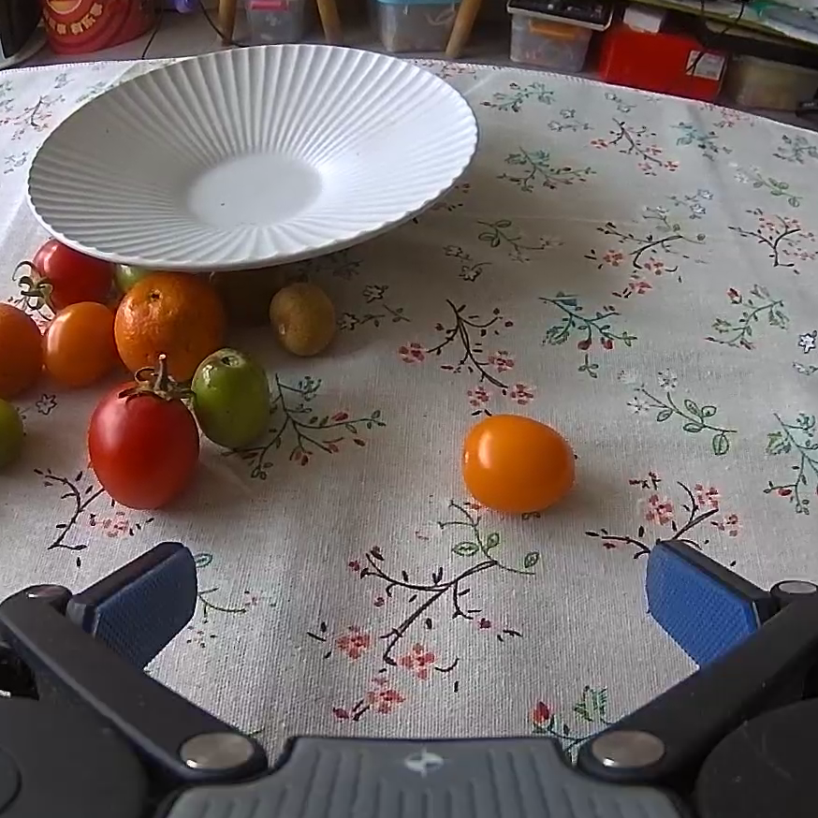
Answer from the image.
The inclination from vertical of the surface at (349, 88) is 64°.
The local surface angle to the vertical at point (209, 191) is 86°.
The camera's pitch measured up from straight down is 38°.
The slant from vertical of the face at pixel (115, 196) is 64°.
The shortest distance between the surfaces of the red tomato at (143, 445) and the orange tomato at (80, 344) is 4 centimeters.
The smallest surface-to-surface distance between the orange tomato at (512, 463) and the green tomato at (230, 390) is 7 centimeters.
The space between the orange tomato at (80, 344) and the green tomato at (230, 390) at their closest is 5 centimeters.
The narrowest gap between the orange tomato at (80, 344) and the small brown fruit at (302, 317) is 6 centimeters.
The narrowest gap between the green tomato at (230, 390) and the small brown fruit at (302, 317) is 3 centimeters.
